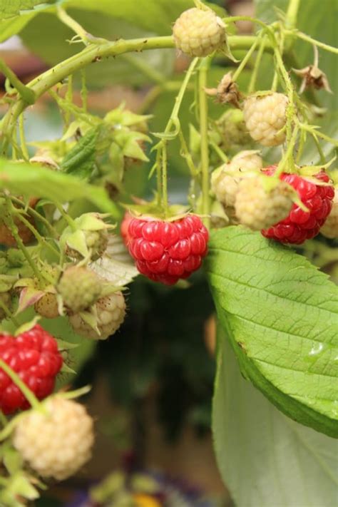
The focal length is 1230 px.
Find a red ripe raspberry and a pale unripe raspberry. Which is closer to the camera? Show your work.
Red ripe raspberry: at (167, 247), depth ≈ 31.0 cm
Pale unripe raspberry: at (55, 438), depth ≈ 25.5 cm
Depths: 25.5 < 31.0
Closer to the camera: pale unripe raspberry
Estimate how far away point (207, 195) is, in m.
0.329
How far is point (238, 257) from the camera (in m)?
0.319
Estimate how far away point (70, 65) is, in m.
0.303
